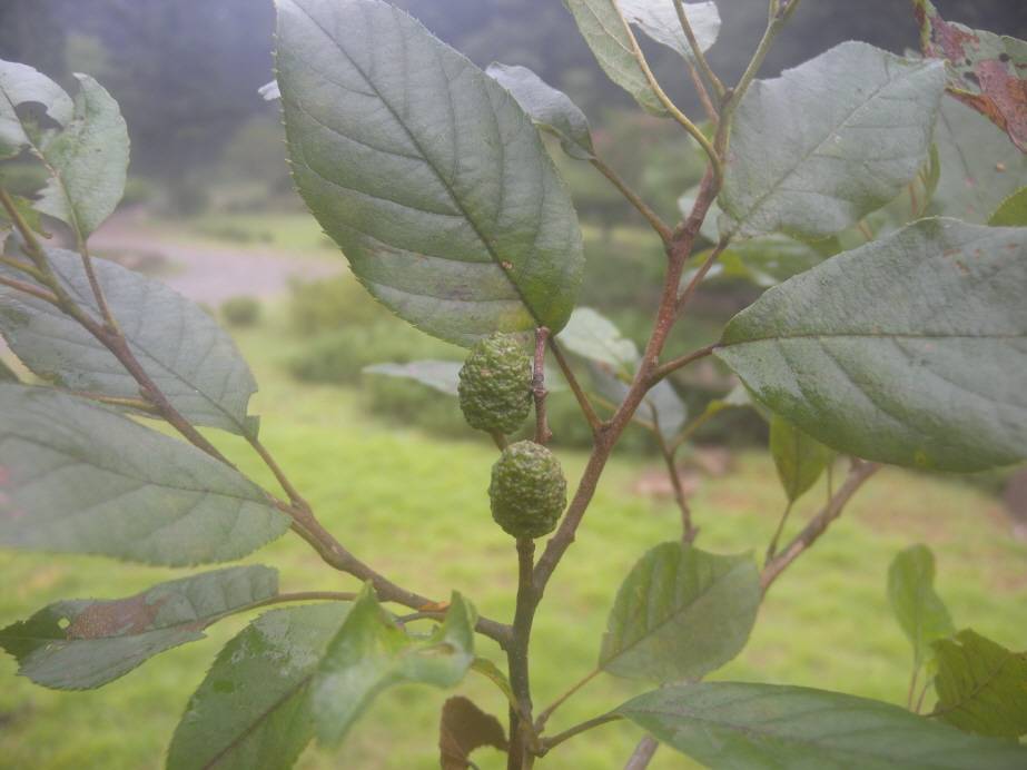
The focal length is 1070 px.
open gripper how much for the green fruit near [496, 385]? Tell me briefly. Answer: Somewhere near 0.5 inches.
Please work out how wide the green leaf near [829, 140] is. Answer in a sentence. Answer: I'd say 1.3 inches.
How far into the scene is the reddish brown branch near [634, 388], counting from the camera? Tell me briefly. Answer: Estimated at 8.7 inches.
